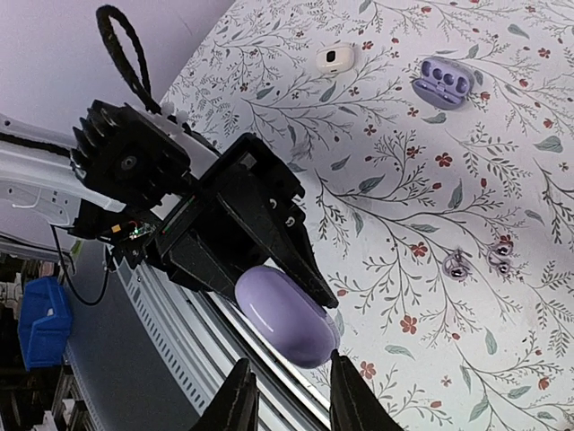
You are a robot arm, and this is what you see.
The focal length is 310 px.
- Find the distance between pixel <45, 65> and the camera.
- 431 millimeters.
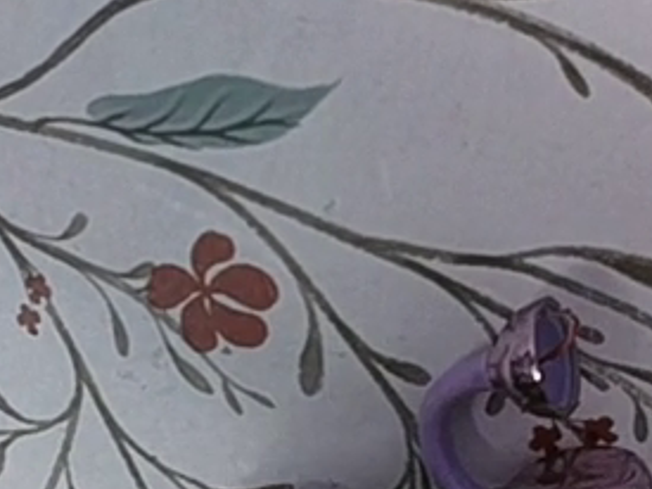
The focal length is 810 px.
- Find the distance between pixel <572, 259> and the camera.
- 84 millimeters.
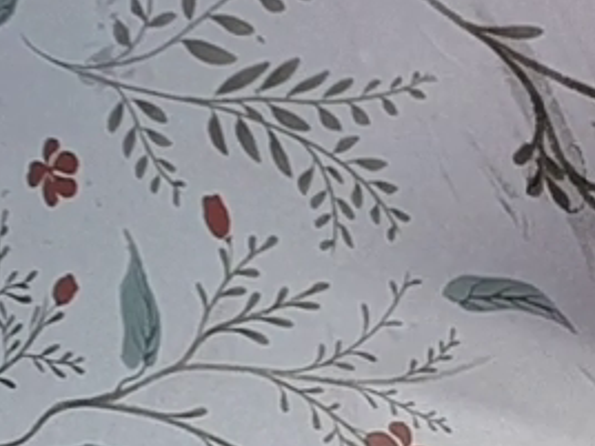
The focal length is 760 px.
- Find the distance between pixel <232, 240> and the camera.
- 159 millimeters.
